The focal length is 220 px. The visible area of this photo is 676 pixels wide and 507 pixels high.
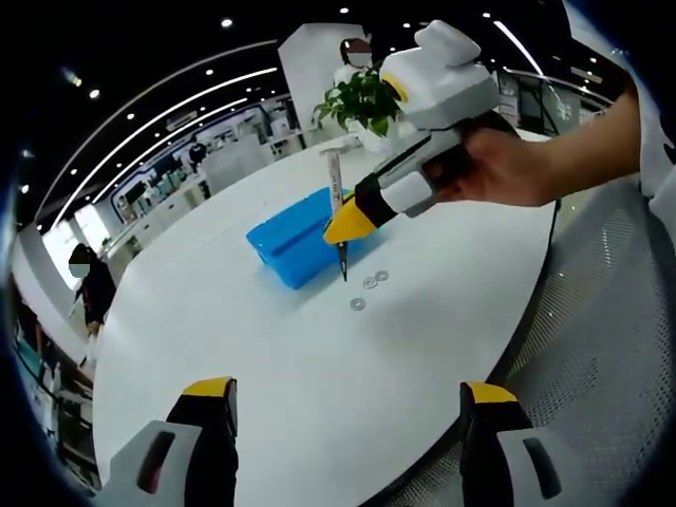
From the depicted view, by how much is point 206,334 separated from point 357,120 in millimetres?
771

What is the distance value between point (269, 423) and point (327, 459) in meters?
0.064

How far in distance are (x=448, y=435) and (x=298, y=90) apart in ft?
13.000

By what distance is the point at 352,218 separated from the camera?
163mm

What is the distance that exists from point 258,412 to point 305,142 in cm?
392.7

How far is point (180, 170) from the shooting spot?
3.632 meters

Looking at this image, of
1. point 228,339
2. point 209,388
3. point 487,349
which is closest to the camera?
point 209,388

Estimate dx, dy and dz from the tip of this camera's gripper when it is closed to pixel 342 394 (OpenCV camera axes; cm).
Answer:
(-1.0, 4.5, 5.6)

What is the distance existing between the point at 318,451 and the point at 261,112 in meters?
5.903

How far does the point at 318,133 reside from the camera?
114.45 inches

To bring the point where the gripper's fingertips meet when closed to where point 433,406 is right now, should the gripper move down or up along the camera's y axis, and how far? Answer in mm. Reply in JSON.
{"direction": "down", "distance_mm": 47}

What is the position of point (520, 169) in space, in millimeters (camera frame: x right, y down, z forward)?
(122, -74, 112)

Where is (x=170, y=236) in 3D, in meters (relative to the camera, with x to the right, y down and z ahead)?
(-0.720, -0.149, 0.669)

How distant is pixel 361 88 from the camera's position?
505mm

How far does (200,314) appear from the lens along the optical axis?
0.946 ft

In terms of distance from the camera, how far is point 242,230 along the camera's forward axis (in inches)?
18.08

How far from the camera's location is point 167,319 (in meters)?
0.300

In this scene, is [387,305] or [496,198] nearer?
[496,198]

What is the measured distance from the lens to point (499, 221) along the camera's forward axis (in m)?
0.287

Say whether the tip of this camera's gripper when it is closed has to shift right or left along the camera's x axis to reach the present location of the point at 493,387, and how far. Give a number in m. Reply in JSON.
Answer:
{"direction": "right", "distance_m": 0.065}

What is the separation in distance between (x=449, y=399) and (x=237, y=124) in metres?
5.871

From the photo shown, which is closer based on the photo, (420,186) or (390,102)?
(420,186)

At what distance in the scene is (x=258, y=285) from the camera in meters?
0.303

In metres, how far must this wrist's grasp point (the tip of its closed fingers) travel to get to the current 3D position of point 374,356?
0.080

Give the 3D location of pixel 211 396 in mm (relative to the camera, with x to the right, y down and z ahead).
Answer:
(-62, 55, 74)

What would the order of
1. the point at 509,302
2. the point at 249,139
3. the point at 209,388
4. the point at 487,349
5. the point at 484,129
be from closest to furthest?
the point at 209,388 < the point at 484,129 < the point at 487,349 < the point at 509,302 < the point at 249,139

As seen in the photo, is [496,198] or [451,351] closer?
[496,198]
